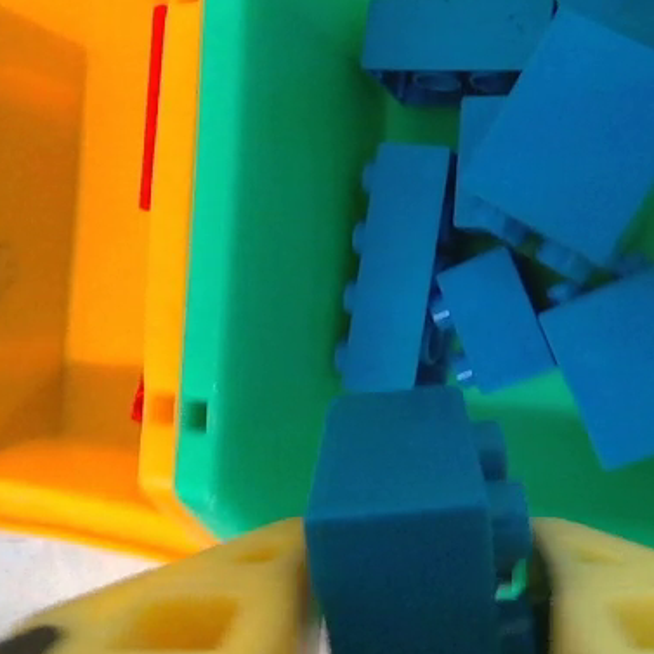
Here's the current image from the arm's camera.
In the pointing direction, the distance still to close between the jaws and the orange bin seen at 26,290 is 13.9 centimetres.
Along the gripper's pointing direction, the blue brick seen at 627,342 lies ahead of the fingertips by 6.4 centimetres.
To grasp the blue brick seen at 627,342, the jaws have to slide right.
